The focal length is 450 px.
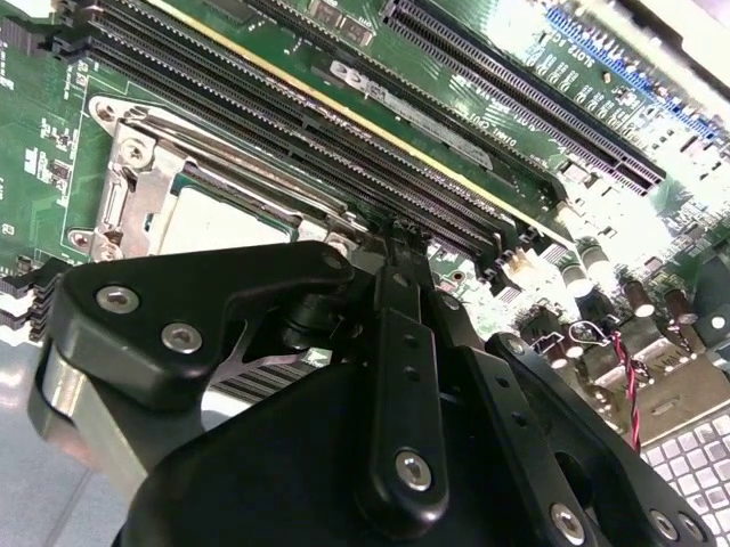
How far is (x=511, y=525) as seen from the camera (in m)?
0.066

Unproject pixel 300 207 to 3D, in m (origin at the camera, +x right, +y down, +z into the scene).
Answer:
(-0.021, -0.020, 0.149)

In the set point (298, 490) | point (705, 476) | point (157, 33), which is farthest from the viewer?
point (705, 476)

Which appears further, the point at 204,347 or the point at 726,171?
the point at 726,171

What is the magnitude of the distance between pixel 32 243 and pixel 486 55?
0.567 feet

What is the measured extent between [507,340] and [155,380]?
0.294 feet

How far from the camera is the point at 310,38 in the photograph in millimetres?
113

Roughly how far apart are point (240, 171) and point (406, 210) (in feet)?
0.177

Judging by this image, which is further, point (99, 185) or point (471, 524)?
point (99, 185)

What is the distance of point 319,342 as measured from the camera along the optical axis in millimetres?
113

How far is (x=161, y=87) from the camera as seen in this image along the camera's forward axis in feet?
0.409

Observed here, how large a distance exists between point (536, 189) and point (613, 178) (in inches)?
1.08

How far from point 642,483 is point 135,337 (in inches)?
3.71

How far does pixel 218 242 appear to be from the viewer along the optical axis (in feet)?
0.505

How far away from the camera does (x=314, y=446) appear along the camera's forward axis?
0.070 meters

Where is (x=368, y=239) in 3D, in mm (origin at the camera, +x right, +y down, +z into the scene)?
(2, -10, 153)

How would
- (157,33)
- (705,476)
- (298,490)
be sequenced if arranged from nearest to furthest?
(298,490) < (157,33) < (705,476)

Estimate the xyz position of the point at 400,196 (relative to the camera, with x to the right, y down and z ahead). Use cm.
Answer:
(1.2, -2.4, 14.6)

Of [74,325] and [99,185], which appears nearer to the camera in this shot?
[74,325]

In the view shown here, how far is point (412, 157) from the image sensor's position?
0.136 meters

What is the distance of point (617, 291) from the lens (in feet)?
0.536

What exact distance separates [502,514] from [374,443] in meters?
0.023

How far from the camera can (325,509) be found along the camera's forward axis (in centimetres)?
6.1
